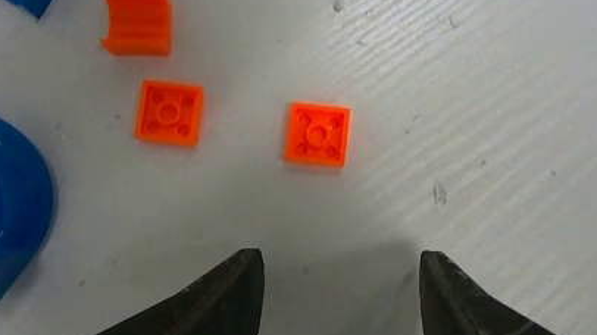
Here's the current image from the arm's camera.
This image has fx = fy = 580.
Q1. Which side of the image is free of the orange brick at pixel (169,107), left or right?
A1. right

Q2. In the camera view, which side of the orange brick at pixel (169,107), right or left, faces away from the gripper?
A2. left

